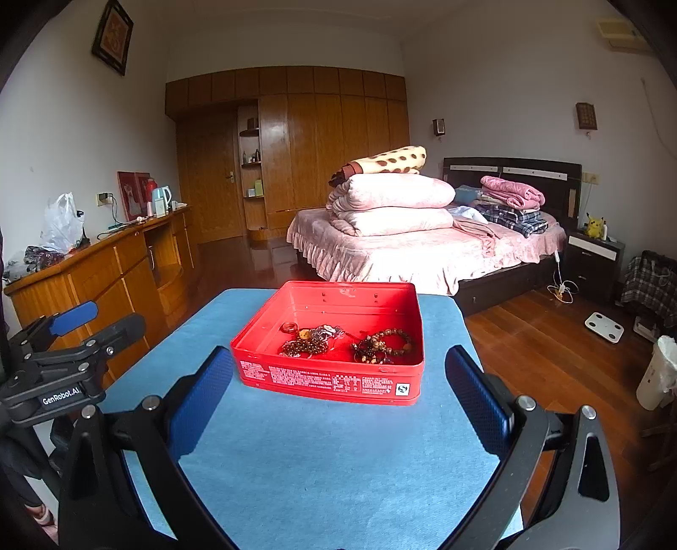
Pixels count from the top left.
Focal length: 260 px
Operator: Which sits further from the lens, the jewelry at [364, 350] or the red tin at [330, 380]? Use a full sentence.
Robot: Comparing the jewelry at [364, 350] and the red tin at [330, 380], the more distant object is the jewelry.
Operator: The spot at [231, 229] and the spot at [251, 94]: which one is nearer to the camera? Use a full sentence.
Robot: Of the spot at [231, 229] and the spot at [251, 94], the one in front from the camera's view is the spot at [251, 94].
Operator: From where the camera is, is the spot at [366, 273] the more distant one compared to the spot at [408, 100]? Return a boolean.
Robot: false
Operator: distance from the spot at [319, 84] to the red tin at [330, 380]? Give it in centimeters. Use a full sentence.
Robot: The spot at [319, 84] and the red tin at [330, 380] are 392.0 cm apart.
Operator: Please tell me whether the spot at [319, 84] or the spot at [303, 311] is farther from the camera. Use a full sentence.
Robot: Looking at the spot at [319, 84] and the spot at [303, 311], the one further back is the spot at [319, 84].
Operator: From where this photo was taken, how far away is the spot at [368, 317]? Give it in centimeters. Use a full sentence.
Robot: The range from the camera to the spot at [368, 317] is 49.1 cm.
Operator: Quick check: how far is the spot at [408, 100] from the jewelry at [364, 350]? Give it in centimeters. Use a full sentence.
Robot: distance from the spot at [408, 100] to the jewelry at [364, 350] is roughly 429.5 cm
